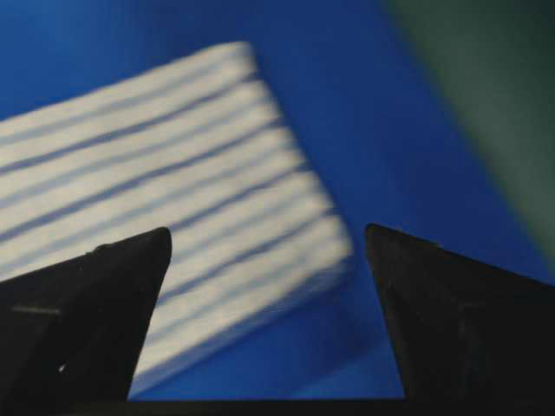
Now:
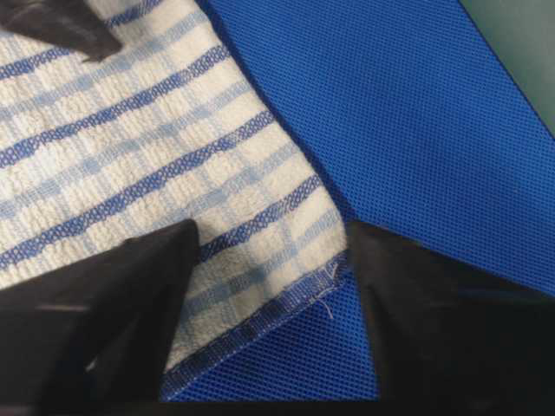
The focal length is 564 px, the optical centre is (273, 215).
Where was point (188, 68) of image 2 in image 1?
[274, 121]
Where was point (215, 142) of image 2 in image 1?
[290, 167]
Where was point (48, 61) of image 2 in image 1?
[190, 112]
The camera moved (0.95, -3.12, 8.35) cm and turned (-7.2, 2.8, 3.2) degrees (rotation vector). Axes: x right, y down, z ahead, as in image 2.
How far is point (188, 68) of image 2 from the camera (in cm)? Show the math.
In image 1: (274, 121)
Lens distortion: small
Corrected for the turn = (274, 121) rotated by (7.2, -2.8, -3.2) degrees = (239, 47)
Parallax in x = 239 - 188 = 51 px
Pixels from centre = 239 - 273 = -34 px
Depth = (focal length × move right - pixels from centre × move ahead) / parallax = (564 × 0.95 - (-34) × 8.35) / 51 = (535.8 - (-283.9)) / 51 = 819.7 / 51 = 16.1 cm
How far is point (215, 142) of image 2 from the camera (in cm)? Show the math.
In image 1: (290, 167)
Lens distortion: small
Corrected for the turn = (290, 167) rotated by (7.2, -2.8, -3.2) degrees = (258, 94)
Parallax in y = 94 - 142 = -48 px
Pixels from centre = 94 - 215 = -121 px
Depth = (focal length × move down - pixels from centre × move ahead) / parallax = (564 × (-3.12) - (-121) × 8.35) / (-48) = (-1759.68 - (-1010.35)) / (-48) = -749.33 / (-48) = 15.6 cm
